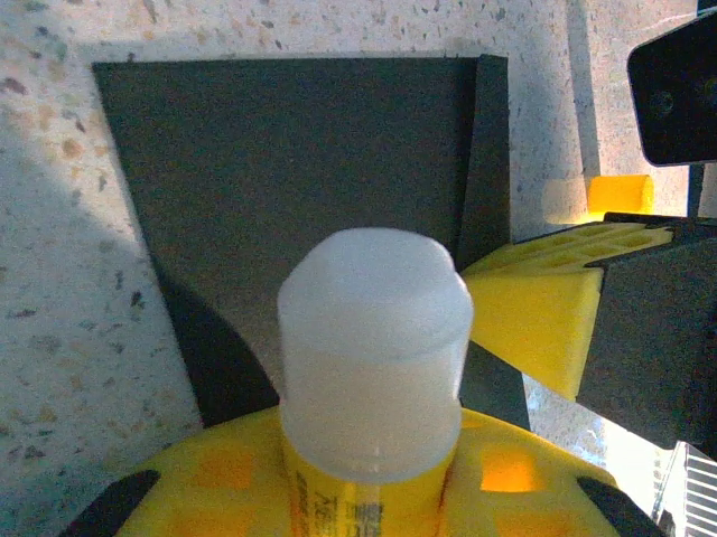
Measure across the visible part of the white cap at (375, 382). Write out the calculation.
Real size ≈ 3.1 cm
Endpoints: (375, 228), (375, 482)
Size in the image = 482 - 228 = 254 px
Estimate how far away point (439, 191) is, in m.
0.127
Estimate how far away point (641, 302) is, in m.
0.108
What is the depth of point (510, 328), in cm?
11.8
